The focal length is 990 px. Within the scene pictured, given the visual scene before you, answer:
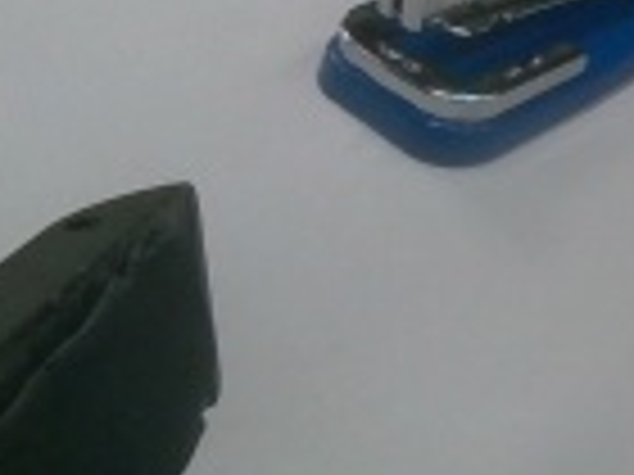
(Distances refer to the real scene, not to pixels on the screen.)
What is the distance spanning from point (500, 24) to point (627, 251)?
0.067 m

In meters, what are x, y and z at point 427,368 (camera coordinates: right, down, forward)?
(0.022, 0.025, 0.192)

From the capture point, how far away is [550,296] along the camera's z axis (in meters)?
0.204

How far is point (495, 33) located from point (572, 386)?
0.097 meters

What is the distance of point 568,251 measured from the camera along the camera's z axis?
0.214 meters

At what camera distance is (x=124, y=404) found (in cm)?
8.3

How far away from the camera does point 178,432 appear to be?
90 mm

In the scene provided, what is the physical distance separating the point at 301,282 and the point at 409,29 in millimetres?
70

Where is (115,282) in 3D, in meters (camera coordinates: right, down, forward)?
(-0.015, 0.003, 0.082)

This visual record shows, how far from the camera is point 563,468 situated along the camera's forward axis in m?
0.174

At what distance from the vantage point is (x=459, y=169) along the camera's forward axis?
9.25 inches

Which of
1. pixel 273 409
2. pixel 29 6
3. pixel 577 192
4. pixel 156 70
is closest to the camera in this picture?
pixel 273 409

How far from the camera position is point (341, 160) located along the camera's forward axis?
0.238 metres

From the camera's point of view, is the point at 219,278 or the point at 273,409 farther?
the point at 219,278

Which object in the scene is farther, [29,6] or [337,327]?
[29,6]

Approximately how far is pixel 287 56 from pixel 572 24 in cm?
7.7

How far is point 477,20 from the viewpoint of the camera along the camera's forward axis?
238 millimetres

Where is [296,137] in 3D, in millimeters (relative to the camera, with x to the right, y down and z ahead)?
(-4, -24, 245)

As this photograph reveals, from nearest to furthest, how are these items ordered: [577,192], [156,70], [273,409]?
[273,409], [577,192], [156,70]

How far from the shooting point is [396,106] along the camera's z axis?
24.0 cm

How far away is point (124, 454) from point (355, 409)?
10.6 cm

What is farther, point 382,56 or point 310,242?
point 382,56

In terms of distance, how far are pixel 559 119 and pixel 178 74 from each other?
0.322 ft
